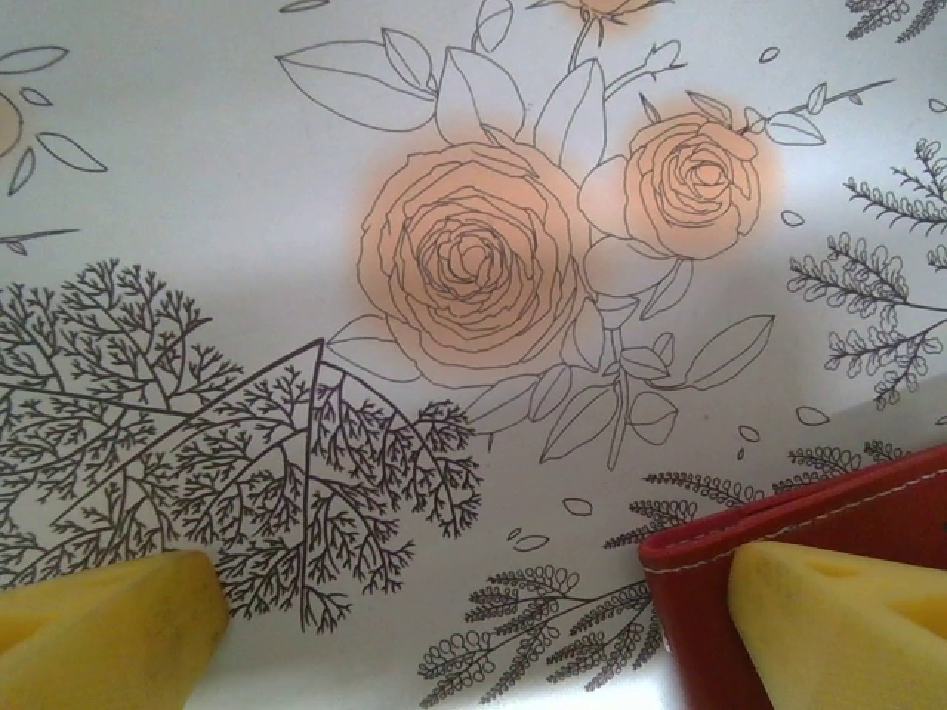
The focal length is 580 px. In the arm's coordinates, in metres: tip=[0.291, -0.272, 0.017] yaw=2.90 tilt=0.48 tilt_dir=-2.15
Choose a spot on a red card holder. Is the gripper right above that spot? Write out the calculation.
Red card holder: at (882, 511)
Where the gripper would land: (484, 556)
Error right in the image ≈ 0.065 m
Error up in the image ≈ 0.007 m
Image right, in the arm's axes = (cos(yaw), sin(yaw)) = (cos(2.90), sin(2.90)) = (-0.971, 0.239)
Image up, in the arm's axes = (-sin(yaw), cos(yaw)) = (-0.239, -0.971)
Move = error right × image right + error up × image up = 0.065 × (-0.971, 0.239) + 0.007 × (-0.239, -0.971) = (-0.065, 0.009) m
Target = tip + move = (0.291, -0.272) + (-0.065, 0.009) = (0.226, -0.263) m
Length of the move = √((-0.065)² + 0.009²) = 0.066 m
Lined up (within 0.02 m)? 0.066 ≥ 0.02, so no
